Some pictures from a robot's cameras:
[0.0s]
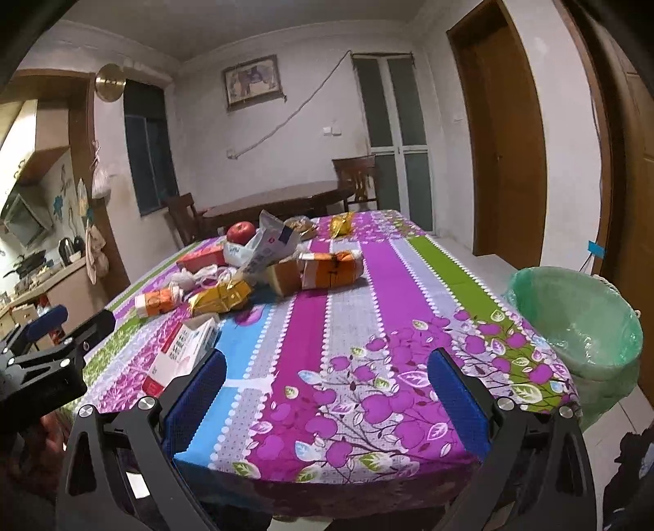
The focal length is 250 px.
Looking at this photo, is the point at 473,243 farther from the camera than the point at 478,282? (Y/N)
Y.

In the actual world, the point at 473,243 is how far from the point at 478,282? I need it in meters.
2.23 metres.

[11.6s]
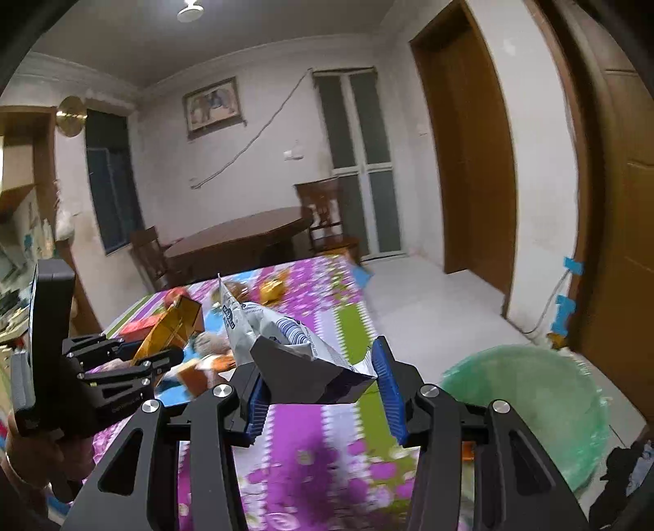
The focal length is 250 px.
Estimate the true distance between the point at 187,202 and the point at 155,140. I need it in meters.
0.87 metres.

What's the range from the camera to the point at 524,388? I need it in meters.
0.28 metres.

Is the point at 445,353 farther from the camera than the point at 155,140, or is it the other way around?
The point at 155,140.

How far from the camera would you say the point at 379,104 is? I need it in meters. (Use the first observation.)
2.14 metres.

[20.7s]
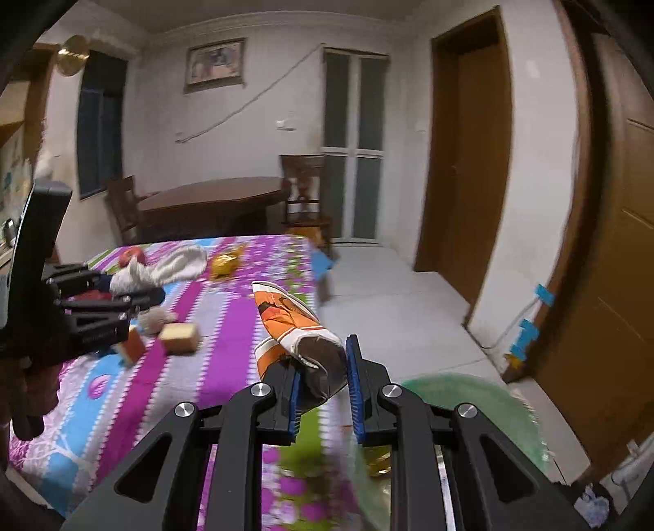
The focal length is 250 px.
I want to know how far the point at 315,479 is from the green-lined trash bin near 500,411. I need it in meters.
0.26 metres.

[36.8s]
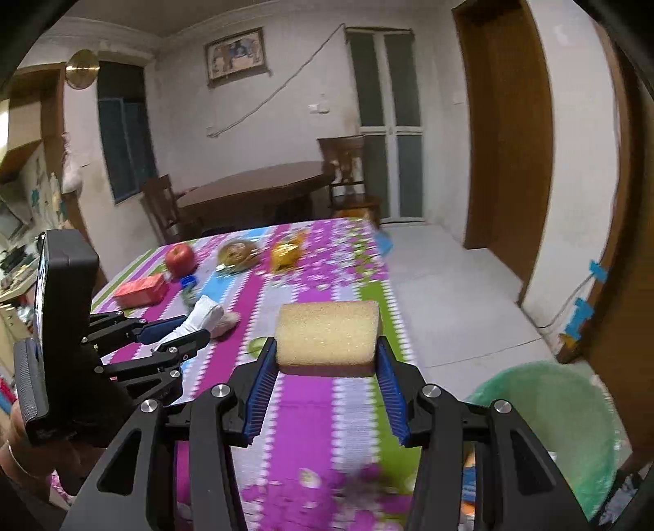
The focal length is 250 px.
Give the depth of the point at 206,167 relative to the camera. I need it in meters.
2.19 metres.

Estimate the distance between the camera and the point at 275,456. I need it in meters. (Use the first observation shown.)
0.13 metres.

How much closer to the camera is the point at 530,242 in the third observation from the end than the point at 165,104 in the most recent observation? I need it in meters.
0.69 metres.

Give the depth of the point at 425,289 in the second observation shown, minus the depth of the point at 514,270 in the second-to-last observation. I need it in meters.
0.93 metres.

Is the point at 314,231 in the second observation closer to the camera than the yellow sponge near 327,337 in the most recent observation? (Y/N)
N.

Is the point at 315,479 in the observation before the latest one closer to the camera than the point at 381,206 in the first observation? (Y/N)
Y.

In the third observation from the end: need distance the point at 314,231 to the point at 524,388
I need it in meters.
2.39 metres.

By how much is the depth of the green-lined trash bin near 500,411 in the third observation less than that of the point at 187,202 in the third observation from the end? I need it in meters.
2.03 metres.

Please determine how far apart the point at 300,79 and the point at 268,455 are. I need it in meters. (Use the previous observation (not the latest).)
2.68 metres.

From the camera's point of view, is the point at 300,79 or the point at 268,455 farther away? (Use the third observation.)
The point at 300,79.

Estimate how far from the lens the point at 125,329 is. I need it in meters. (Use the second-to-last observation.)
0.14 metres.

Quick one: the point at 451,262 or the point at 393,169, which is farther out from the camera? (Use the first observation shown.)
The point at 393,169.

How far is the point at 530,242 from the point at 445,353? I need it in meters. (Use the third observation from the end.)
0.82 metres.

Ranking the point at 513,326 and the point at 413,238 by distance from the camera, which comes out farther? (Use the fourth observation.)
The point at 413,238.

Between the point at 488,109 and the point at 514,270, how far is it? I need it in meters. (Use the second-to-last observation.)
1.20 metres.

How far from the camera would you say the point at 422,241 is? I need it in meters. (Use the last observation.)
2.24 metres.

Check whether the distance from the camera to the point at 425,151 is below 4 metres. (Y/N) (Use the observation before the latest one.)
Y.

